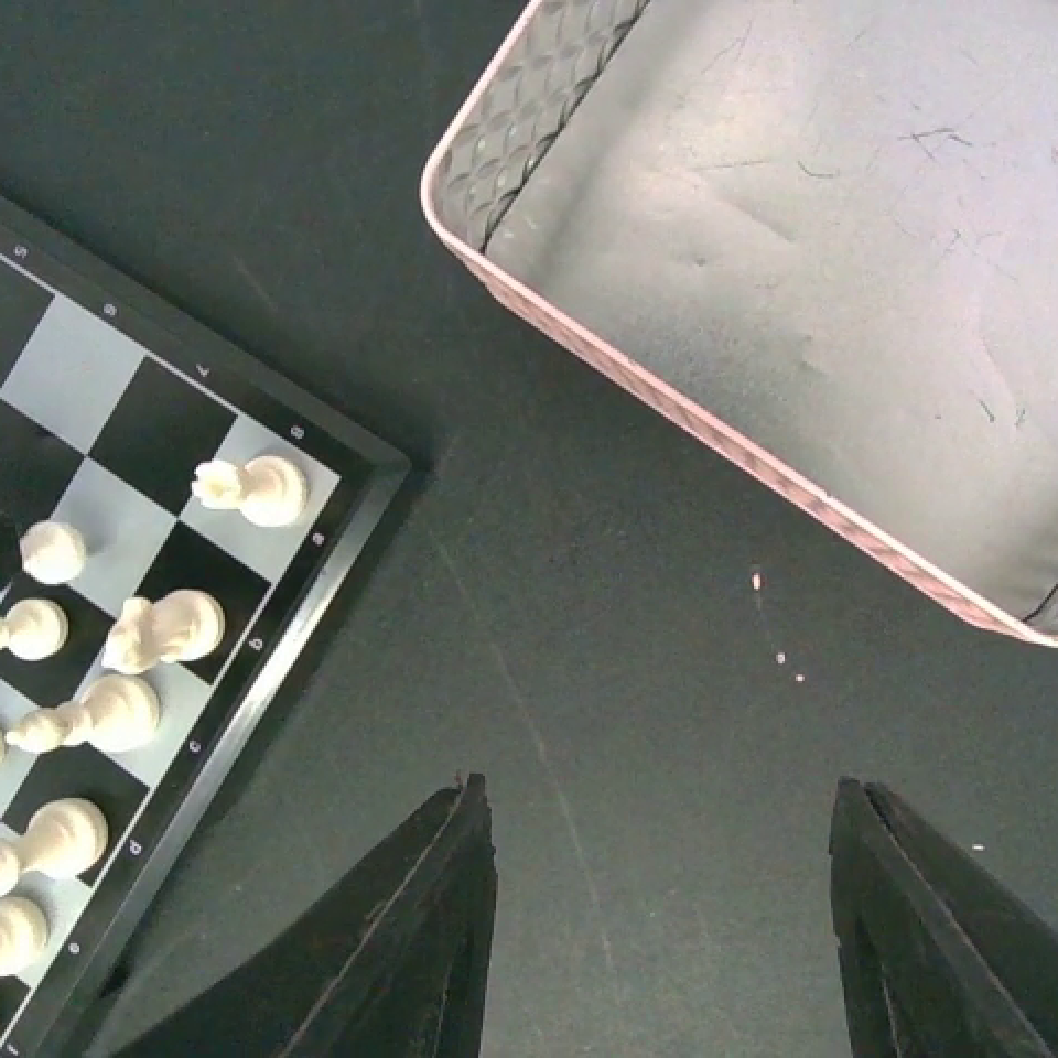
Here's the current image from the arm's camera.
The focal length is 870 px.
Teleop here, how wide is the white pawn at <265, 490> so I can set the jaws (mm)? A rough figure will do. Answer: The white pawn at <265, 490>: about 15 millimeters.
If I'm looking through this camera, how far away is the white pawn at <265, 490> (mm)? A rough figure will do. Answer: Looks like 208 millimeters.
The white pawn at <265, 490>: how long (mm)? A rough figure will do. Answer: Around 28 millimeters, longest side.
